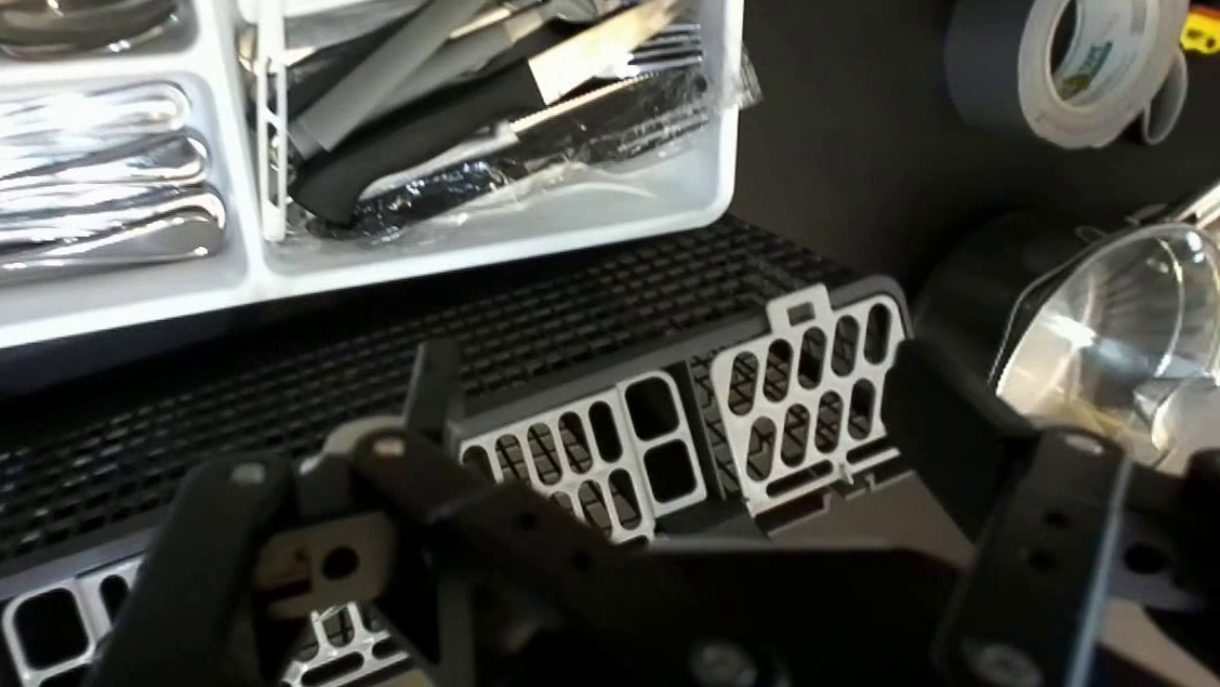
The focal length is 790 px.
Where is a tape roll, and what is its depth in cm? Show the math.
Position in the image: (1015, 28)
Opposite edges: (950, 20), (1179, 38)
Apparent size = √((1179 - 950)² + (38 - 20)²) = 230 px
True size ≈ 13.0 cm
Distance = focal length · true size / apparent size = 790 · 13.0 / 230 = 44.7 cm
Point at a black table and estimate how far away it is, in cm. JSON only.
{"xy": [830, 145], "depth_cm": 44.7}
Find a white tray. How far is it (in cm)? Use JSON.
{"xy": [263, 280], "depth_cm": 32.3}
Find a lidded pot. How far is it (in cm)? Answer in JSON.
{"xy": [1123, 330], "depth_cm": 50.8}
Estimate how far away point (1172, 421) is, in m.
0.441
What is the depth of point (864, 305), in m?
0.318
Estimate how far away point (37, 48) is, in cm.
28.2
